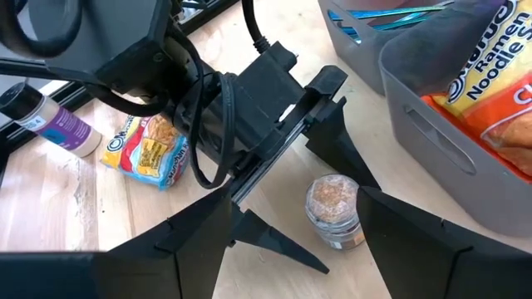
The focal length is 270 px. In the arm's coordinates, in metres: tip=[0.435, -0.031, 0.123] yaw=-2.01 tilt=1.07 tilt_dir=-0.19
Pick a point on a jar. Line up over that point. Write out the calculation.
Jar: pixel (331, 192)
Spot straight below the gripper: (346, 267)
Offset right in the image: about 0.006 m (measured in the arm's xy plane; from this camera angle, the point appears left of the landing spot)
Offset up in the image: about 0.030 m
Image right, in the arm's axes = (cos(yaw), sin(yaw)) = (cos(-2.01), sin(-2.01)) = (-0.425, -0.905)
Image up, in the arm's axes = (-sin(yaw), cos(yaw)) = (0.905, -0.425)
Move = offset right * image right + offset up * image up = 0.006 * (-0.425, -0.905) + 0.030 * (0.905, -0.425) = (0.025, -0.018) m
Goal = tip + move = (0.435, -0.031) + (0.025, -0.018) = (0.460, -0.049) m
Distance to move = sqrt(0.025^2 + (-0.018)^2) = 0.031 m
Lined up before the move (within 0.02 m)? 0.031 >= 0.02, so no
